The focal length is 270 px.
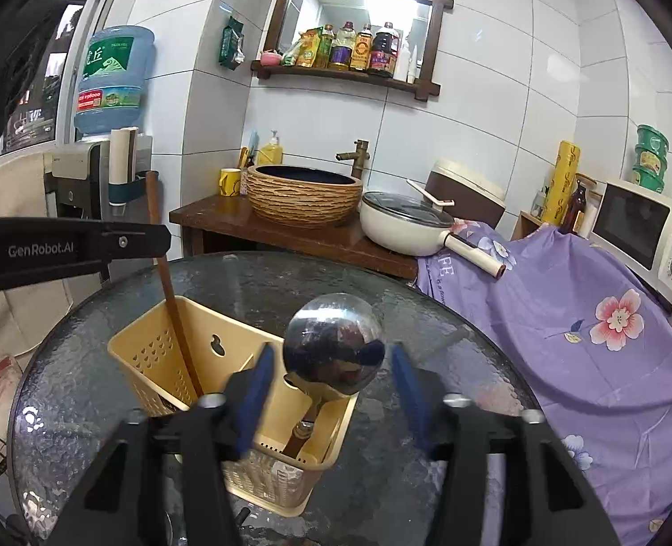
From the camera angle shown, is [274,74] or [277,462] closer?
[277,462]

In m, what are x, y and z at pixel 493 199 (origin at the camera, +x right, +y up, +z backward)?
(0.542, 0.255, -0.807)

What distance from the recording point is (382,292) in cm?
56.2

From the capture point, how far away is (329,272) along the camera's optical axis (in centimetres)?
59.7

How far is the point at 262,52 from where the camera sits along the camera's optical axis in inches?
32.36

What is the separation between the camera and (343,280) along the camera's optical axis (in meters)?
0.581

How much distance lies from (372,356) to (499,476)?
287mm

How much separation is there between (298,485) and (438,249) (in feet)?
2.315

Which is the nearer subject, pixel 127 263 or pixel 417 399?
pixel 417 399

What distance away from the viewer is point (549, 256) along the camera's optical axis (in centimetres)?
70.4

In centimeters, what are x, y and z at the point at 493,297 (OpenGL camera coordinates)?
(39.6, -6.1, -60.8)

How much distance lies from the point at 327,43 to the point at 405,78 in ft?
1.106

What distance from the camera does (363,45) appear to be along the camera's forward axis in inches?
30.19

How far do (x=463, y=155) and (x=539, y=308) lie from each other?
69.8 cm

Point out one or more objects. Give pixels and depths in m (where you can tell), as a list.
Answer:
- round glass table (421, 323)
- cream plastic utensil basket (154, 353): 0.157 m
- metal ladle (335, 342): 0.111 m

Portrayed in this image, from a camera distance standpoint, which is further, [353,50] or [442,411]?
[353,50]

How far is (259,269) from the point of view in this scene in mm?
555

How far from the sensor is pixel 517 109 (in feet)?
2.673
